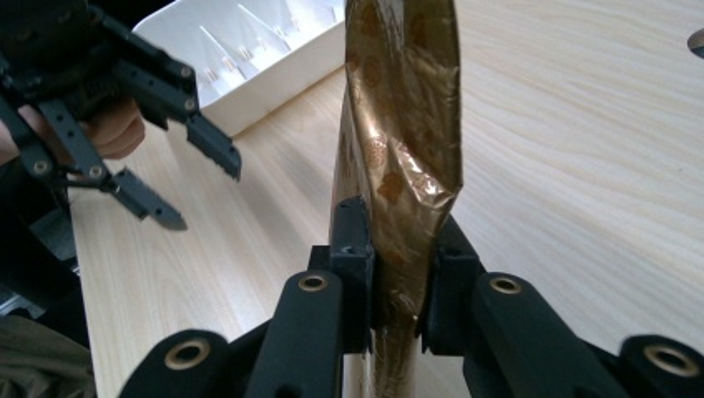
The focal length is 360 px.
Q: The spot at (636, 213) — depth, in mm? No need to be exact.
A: 215
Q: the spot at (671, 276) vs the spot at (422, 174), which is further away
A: spot at (671, 276)
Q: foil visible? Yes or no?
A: yes
